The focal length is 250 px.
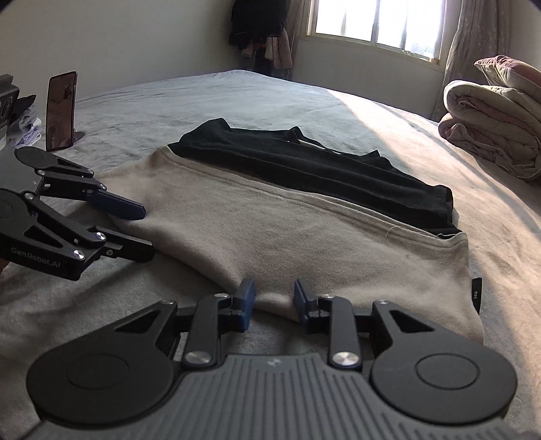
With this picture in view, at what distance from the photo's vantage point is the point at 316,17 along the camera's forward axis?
196.8 cm

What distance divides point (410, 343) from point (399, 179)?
298 mm

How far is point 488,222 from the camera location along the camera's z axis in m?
0.283

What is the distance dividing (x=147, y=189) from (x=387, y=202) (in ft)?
0.852

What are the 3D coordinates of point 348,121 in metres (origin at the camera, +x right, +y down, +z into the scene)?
(0.216, -0.291, 0.642)

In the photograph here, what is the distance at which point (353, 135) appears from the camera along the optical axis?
1.678ft

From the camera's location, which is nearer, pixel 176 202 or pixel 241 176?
pixel 176 202

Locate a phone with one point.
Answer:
(61, 110)

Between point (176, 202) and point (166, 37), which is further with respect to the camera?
point (166, 37)

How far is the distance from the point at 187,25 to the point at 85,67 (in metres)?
0.979

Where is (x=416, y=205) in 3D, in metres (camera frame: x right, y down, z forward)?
(0.166, -0.022, 0.254)

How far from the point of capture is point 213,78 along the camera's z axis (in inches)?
50.08

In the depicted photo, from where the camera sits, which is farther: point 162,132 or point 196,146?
point 162,132

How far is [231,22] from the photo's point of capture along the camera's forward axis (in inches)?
76.12

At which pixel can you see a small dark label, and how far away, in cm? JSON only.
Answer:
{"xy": [477, 292], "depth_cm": 15.4}

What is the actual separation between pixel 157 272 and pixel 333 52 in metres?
2.672

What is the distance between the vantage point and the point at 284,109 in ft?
2.168

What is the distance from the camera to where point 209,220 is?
0.191 m

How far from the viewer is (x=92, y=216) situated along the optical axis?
0.205 metres
